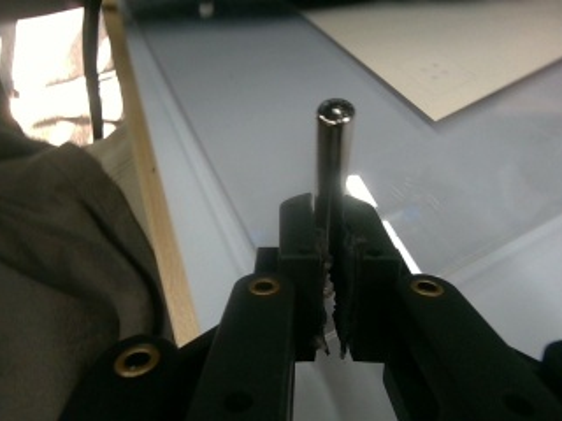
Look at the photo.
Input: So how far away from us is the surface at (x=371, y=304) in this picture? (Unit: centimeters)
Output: 7.8 cm
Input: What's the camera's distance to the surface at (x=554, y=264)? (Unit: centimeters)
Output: 14.6 cm
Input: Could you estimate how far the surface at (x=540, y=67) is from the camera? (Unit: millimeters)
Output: 199 mm
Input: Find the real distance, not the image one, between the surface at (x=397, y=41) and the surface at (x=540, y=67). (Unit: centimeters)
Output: 7.7 cm
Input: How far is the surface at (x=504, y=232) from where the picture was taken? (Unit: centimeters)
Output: 15.5 cm
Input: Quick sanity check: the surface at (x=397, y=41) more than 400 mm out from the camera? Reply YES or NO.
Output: NO
